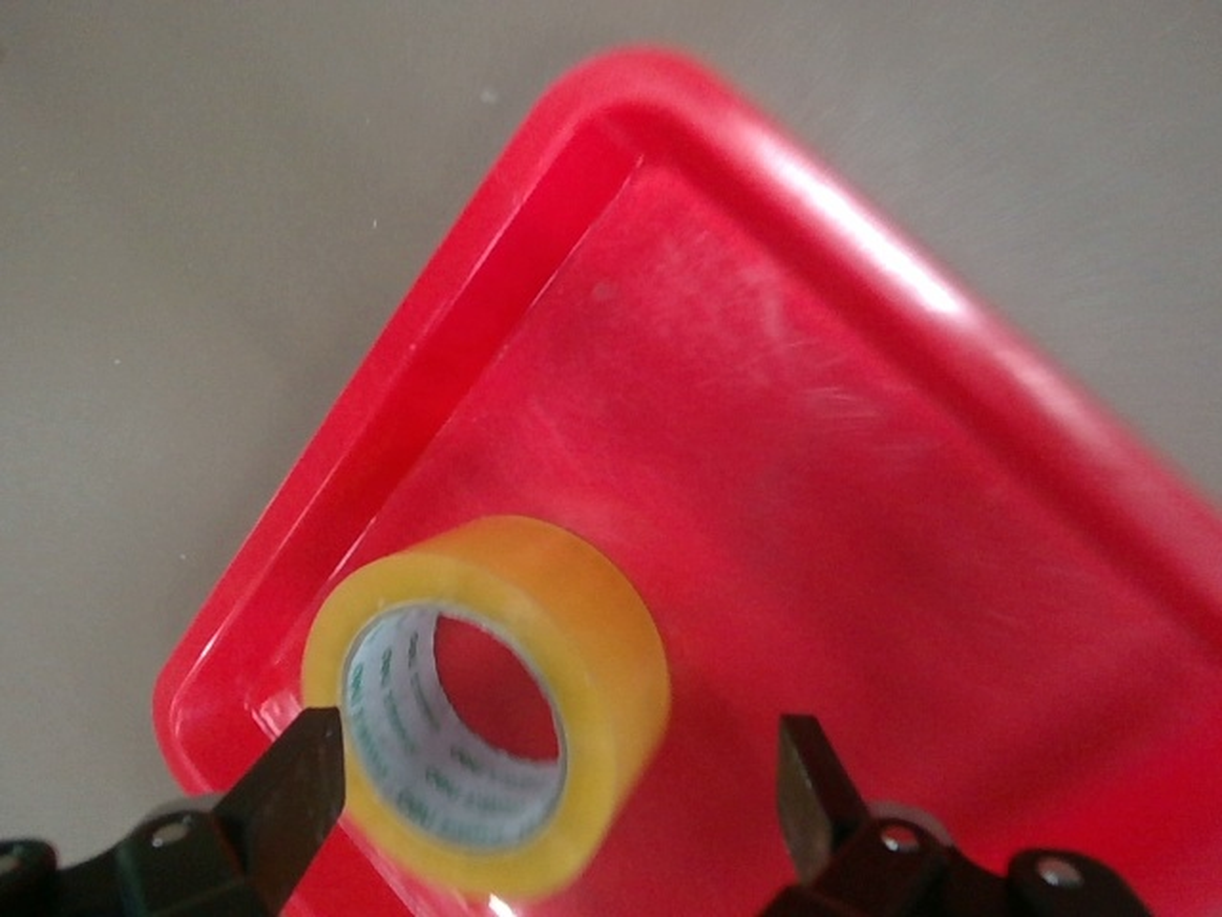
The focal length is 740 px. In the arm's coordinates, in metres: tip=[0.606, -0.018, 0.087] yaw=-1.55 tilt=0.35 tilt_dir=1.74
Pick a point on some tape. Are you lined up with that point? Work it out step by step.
Tape: pixel (571, 629)
Where the gripper would land: (673, 597)
Error right in the picture ~ -0.018 m
Error up in the picture ~ 0.004 m
Picture right, in the arm's axes = (cos(yaw), sin(yaw)) = (cos(-1.55), sin(-1.55)) = (0.021, -1.000)
Picture up, in the arm's axes = (-sin(yaw), cos(yaw)) = (1.000, 0.021)
Move = error right * picture right + error up * picture up = -0.018 * (0.021, -1.000) + 0.004 * (1.000, 0.021) = (0.004, 0.018) m
Target = tip + move = (0.606, -0.018) + (0.004, 0.018) = (0.610, 0.000) m
Length of the move = sqrt(0.004**2 + 0.018**2) = 0.018 m
Lined up (within 0.02 m)? 0.018 < 0.02, so yes
